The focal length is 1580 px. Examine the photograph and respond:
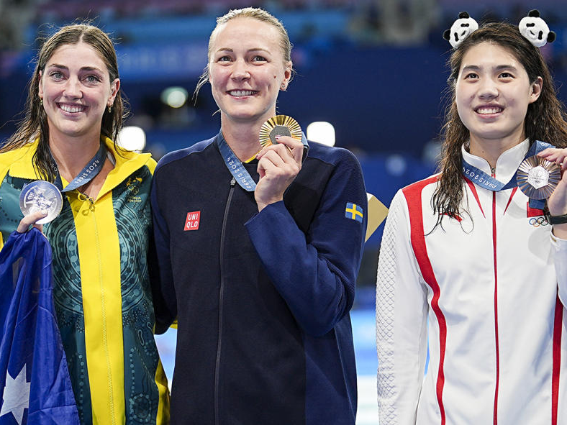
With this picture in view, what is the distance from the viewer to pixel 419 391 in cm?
466

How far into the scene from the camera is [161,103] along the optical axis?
22.6 meters

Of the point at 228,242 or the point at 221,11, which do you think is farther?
the point at 221,11

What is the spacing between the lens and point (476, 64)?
471 cm

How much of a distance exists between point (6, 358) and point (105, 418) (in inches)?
14.3

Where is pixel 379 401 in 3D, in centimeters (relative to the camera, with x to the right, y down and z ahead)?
(29, 56, 470)

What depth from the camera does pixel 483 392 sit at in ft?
14.4

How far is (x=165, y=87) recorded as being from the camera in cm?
2356

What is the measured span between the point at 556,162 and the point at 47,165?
5.65 ft

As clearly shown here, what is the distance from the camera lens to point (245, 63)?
4.83 m

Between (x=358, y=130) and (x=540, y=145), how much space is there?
1849cm

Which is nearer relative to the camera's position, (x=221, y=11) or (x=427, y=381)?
(x=427, y=381)

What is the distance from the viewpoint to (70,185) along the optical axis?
16.2ft

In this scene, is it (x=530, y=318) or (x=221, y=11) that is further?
(x=221, y=11)

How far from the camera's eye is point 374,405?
10.0 meters

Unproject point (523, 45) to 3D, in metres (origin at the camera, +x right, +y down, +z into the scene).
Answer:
(0.71, -0.50, 4.72)

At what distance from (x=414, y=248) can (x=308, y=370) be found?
0.51 metres

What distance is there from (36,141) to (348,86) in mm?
17446

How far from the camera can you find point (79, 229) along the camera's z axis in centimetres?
491

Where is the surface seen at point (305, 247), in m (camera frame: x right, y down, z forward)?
(0.06, 0.10, 4.41)

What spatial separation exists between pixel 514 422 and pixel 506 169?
0.79 m
